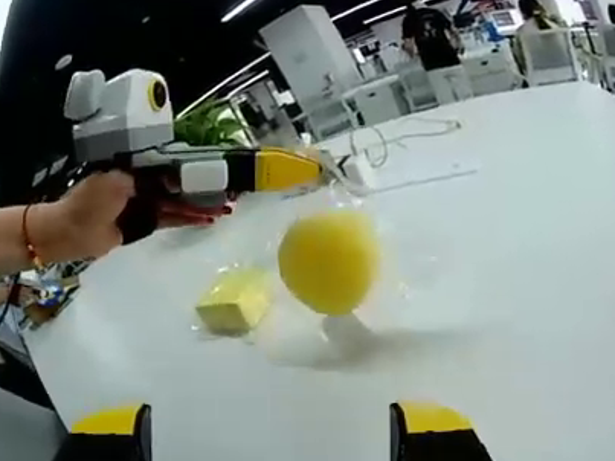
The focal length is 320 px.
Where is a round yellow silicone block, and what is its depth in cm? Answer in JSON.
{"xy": [330, 249], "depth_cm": 23.7}
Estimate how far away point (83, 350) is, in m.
0.612
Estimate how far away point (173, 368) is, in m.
0.383
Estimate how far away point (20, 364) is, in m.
0.943
